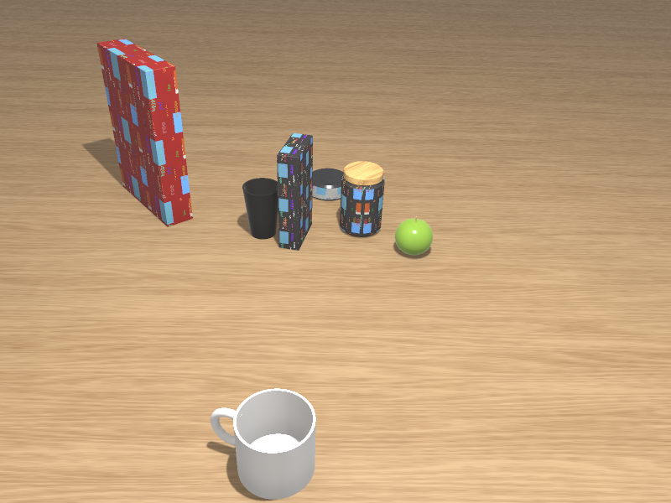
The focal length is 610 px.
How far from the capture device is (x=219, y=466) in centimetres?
71.0

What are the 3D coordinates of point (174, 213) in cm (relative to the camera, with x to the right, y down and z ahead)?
(-29.7, -7.1, 113.3)

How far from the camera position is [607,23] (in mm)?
2582

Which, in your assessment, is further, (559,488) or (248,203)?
(248,203)

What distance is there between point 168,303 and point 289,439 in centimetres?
33.1

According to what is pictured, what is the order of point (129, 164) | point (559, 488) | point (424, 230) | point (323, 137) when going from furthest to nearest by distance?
point (323, 137) > point (129, 164) > point (424, 230) > point (559, 488)

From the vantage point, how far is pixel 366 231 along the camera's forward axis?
3.668 ft

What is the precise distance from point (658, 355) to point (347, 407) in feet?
1.533

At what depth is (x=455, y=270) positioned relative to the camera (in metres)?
1.051

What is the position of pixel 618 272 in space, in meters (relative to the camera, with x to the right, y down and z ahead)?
(0.491, 0.036, 1.062)

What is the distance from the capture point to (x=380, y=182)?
1.084 metres

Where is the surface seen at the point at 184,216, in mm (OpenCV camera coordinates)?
(-283, -65, 1151)

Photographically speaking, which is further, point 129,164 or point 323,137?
point 323,137

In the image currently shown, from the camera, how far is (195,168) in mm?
1343

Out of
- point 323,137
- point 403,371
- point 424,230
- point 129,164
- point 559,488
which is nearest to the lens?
point 559,488

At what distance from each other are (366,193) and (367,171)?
0.041 metres

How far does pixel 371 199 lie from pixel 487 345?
0.336 m

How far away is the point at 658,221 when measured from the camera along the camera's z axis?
121.1cm

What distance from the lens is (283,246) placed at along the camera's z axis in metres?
1.087

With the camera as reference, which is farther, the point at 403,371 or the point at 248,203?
the point at 248,203

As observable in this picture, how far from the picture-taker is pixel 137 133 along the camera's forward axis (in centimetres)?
109.2

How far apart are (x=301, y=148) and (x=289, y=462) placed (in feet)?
1.760

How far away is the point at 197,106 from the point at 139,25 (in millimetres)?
898
